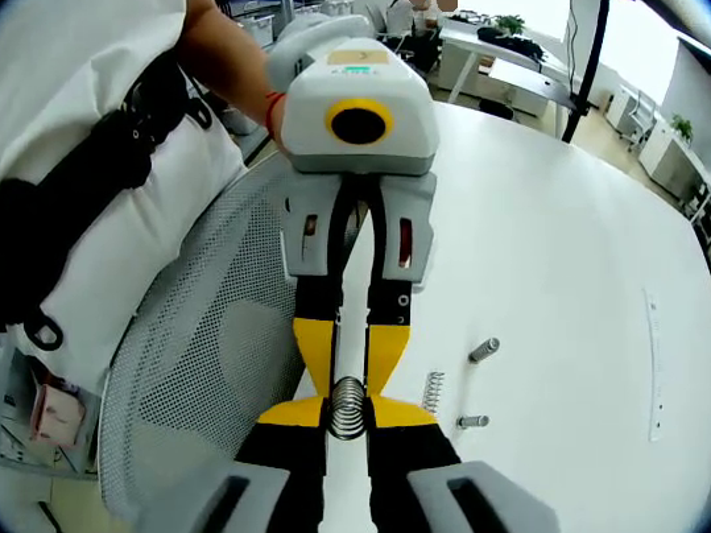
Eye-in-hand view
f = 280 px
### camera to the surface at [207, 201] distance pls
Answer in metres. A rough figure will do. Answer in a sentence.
In this image, the depth of the surface at [207, 201] is roughly 0.23 metres.

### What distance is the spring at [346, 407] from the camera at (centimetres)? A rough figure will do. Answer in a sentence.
The z-distance from the camera to the spring at [346, 407] is 11 centimetres.

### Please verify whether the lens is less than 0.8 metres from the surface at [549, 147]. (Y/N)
Y.

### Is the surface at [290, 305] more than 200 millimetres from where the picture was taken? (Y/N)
Y.

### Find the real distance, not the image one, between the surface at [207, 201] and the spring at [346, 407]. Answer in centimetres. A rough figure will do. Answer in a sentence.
The direct distance between the surface at [207, 201] and the spring at [346, 407] works out to 22 centimetres.

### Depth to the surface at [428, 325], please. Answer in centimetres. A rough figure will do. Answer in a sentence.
In camera coordinates, the surface at [428, 325] has a depth of 32 centimetres.

